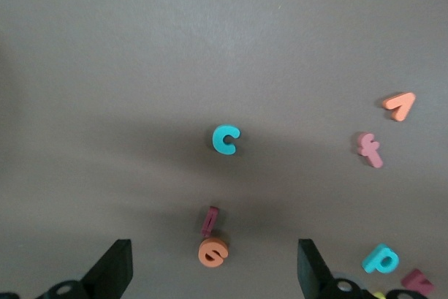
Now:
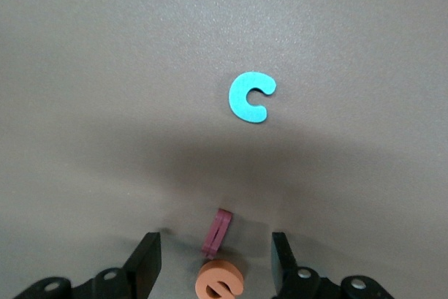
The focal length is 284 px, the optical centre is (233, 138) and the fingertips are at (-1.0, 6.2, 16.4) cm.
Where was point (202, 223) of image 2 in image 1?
[196, 205]
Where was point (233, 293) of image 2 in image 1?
[222, 257]
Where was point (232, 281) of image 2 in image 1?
[221, 249]
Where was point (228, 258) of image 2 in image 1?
[217, 236]
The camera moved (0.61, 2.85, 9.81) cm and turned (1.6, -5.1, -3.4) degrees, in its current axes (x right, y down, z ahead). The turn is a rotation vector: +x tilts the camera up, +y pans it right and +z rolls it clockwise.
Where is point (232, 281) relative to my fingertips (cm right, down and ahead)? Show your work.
In image 1: (221, 249)
Lens distortion: small
With the camera's turn undone = (221, 249) rotated by (-1.6, 5.1, 3.4) degrees = (239, 258)
Disparity in y = 258 - 281 = -23 px
Pixels from centre = 258 - 138 = 120 px
Depth = (focal length * move down - pixels from centre * move ahead) / disparity = (284 * 2.85 - 120 * 9.81) / (-23) = (809.4 - 1177.2) / (-23) = -367.8 / (-23) = 16.0 cm
Right of the camera = (x - centre x) * depth / focal length = (232 - 233) * 16.0 / 284 = -0.1 cm
Down from the camera = (y - centre y) * depth / focal length = (281 - 138) * 16.0 / 284 = 8.1 cm
Offset = (right, down, depth) - fingertips = (-0.1, 8.1, 16.0) - (-1.0, 6.2, 16.4) = (0.9, 1.9, -0.4) cm
Would the fingertips close on that exact spot? no
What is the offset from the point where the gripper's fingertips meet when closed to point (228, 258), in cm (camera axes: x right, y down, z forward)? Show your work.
In image 1: (217, 236)
Lens distortion: small, but the point shifts too little to triangulate reliably
Depth ≈ 16.0 cm
Right of the camera = (x - centre x) * depth / focal length = (228 - 233) * 16.0 / 284 = -0.3 cm
Down from the camera = (y - centre y) * depth / focal length = (258 - 138) * 16.0 / 284 = 6.8 cm
Offset = (right, down, depth) - fingertips = (-0.3, 6.8, 16.0) - (-1.0, 6.2, 16.4) = (0.7, 0.6, -0.4) cm
Would the fingertips close on that exact spot? yes
